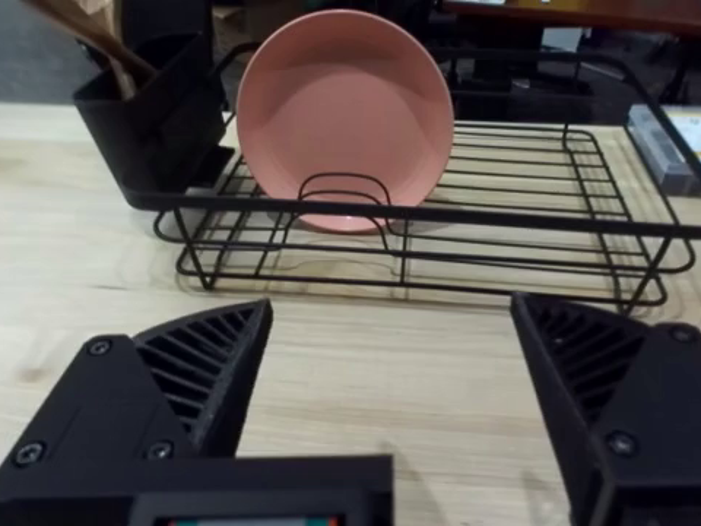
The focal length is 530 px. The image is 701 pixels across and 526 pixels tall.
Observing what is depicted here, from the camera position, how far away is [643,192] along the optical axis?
0.506 meters

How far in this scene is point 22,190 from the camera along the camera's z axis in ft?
1.772

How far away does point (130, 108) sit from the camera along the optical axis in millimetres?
387

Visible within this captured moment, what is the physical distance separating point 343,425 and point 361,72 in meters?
0.274

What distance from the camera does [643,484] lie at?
9.9cm

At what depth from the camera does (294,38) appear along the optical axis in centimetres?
41.5

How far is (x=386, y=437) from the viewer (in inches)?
12.54

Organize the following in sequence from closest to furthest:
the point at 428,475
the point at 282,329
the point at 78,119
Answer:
the point at 428,475
the point at 282,329
the point at 78,119

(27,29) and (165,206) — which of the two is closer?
(165,206)

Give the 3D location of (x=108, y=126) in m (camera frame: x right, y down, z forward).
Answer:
(-0.173, -0.098, 0.393)

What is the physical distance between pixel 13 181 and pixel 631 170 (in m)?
0.627

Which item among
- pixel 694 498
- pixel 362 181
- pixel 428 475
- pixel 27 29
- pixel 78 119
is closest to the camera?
pixel 694 498

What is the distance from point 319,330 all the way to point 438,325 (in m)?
0.086

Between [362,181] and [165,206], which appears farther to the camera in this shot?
[362,181]

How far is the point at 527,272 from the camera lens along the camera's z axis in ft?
1.386

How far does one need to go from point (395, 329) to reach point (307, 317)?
6.5cm

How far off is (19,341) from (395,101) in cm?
32.8

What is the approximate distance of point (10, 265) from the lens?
45.3 cm

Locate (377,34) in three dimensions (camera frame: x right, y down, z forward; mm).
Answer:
(21, -176, 407)

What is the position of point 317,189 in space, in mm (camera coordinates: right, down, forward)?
(-28, -64, 461)

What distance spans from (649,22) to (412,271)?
1.374 metres

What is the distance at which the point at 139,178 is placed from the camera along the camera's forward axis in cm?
42.1

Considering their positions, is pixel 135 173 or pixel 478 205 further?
pixel 478 205
